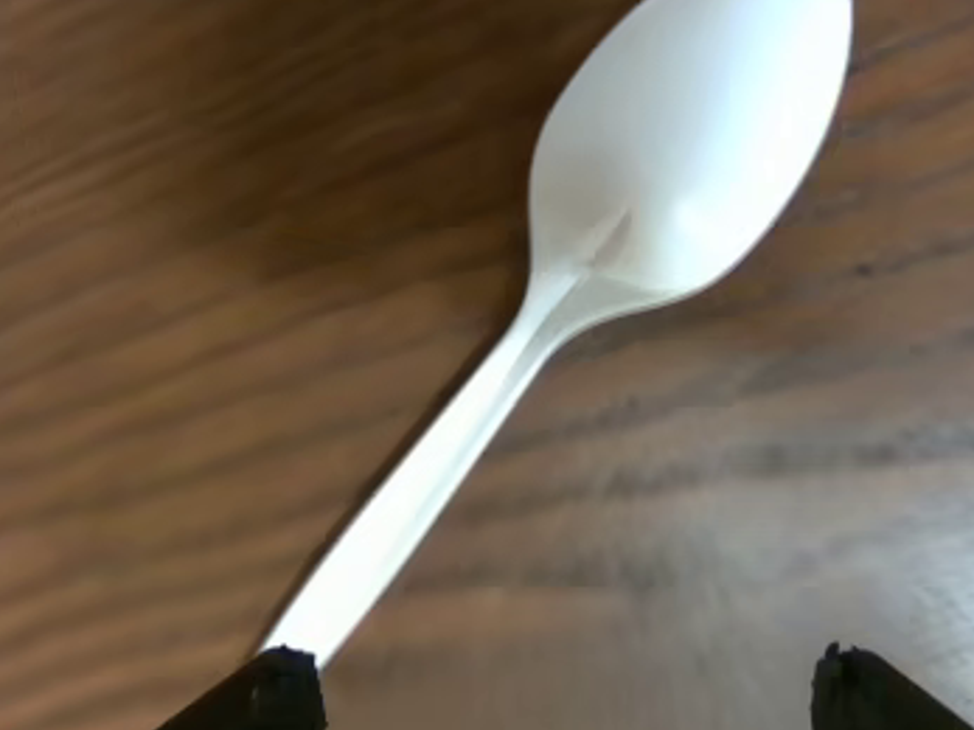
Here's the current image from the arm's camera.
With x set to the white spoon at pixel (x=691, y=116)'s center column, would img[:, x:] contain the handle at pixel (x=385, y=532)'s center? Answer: no
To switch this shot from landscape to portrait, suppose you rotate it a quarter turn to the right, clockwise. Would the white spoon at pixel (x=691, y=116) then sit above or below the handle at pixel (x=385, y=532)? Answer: below
